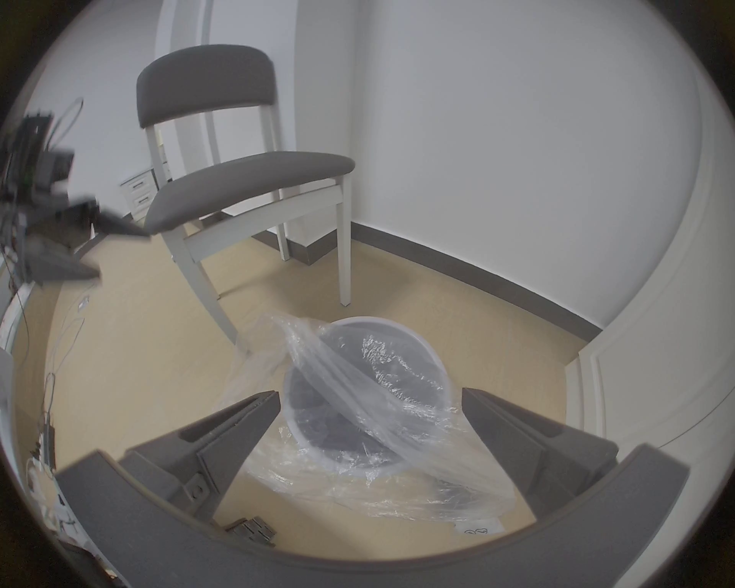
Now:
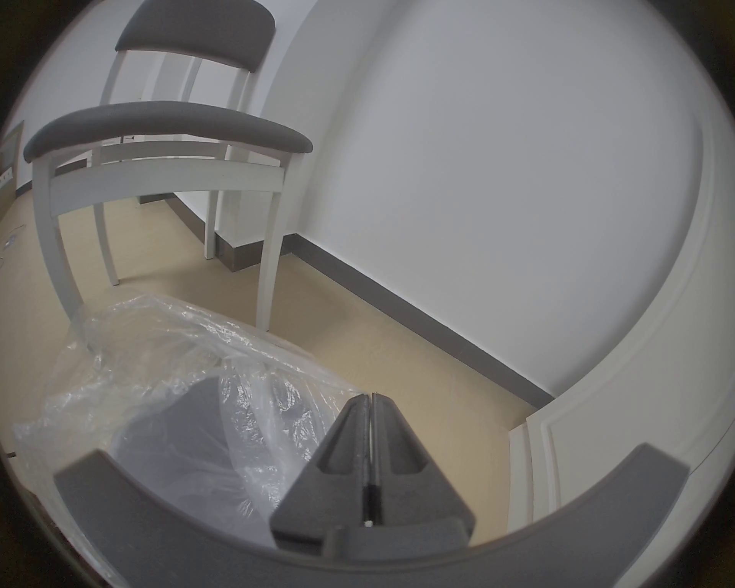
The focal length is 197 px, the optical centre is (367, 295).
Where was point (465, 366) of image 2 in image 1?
[521, 309]
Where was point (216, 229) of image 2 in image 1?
[286, 236]
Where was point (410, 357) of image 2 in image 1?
[469, 306]
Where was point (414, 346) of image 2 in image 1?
[471, 297]
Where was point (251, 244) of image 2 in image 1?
[318, 240]
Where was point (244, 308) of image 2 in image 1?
[327, 291]
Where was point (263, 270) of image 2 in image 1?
[340, 263]
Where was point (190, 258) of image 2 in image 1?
[271, 263]
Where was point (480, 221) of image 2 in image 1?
[507, 175]
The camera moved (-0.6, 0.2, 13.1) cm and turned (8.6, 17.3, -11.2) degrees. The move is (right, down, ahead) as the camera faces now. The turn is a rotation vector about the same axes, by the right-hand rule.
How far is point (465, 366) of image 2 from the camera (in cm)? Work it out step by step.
In image 1: (521, 309)
Lens distortion: too large to triangulate
Depth by eye ~ 68.7 cm
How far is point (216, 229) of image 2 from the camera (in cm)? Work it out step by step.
In image 1: (286, 236)
Lens distortion: too large to triangulate
Depth by eye ~ 53.7 cm
